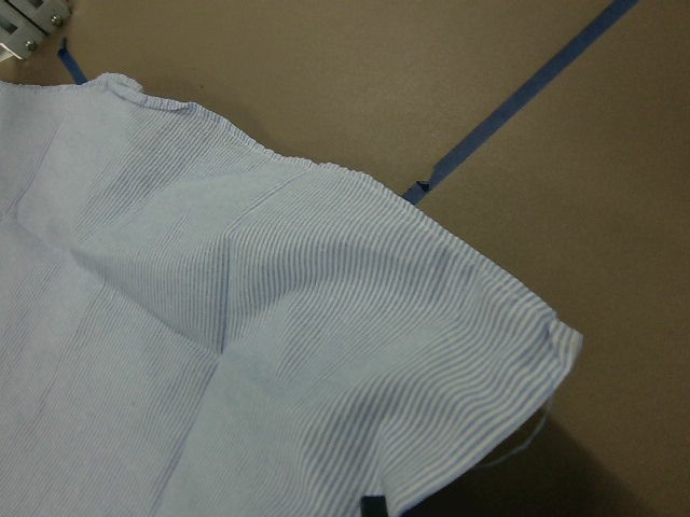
Pixel (106,479) vs pixel (386,245): is the first one farther from the camera? Answer yes or no. yes
Pixel (305,316) vs pixel (26,270): is the first one farther from the camera? Answer yes or no. no
Pixel (46,475) vs pixel (68,96): is the first one farther from the camera? Answer yes or no. no
